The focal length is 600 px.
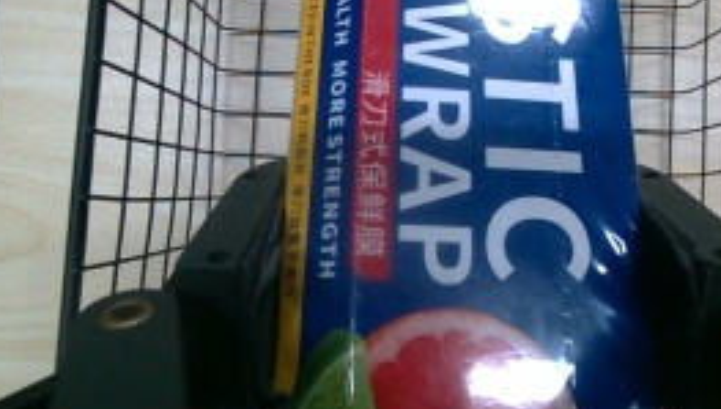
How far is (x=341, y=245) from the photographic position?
0.08m

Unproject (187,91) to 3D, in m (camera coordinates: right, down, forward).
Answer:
(-0.052, -0.034, 0.180)

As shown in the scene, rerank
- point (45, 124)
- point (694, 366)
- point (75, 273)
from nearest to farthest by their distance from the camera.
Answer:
point (694, 366)
point (75, 273)
point (45, 124)

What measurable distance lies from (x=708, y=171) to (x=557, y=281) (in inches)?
5.16

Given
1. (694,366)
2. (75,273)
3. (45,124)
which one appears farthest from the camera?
(45,124)

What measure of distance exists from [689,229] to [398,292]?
0.04 metres

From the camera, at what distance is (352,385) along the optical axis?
2.91 inches

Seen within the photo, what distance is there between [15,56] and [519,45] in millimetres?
169

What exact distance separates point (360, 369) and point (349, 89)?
1.49 inches

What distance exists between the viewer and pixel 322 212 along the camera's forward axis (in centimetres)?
8.2

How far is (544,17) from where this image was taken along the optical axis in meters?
0.08

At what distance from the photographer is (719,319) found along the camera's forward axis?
70 millimetres

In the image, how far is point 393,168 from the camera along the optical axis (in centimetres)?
8.0

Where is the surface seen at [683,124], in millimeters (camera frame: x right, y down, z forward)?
(100, -25, 177)

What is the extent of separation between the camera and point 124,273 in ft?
0.61

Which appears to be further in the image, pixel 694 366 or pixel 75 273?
pixel 75 273

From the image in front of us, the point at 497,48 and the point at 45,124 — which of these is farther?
the point at 45,124

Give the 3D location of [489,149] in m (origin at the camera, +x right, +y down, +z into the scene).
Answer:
(0.018, -0.008, 0.080)

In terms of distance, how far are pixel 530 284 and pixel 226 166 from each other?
0.12 metres

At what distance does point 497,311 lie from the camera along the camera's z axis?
75mm

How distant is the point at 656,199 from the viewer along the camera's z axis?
8.3cm

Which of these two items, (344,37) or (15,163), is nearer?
(344,37)

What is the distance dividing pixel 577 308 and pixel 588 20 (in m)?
0.04
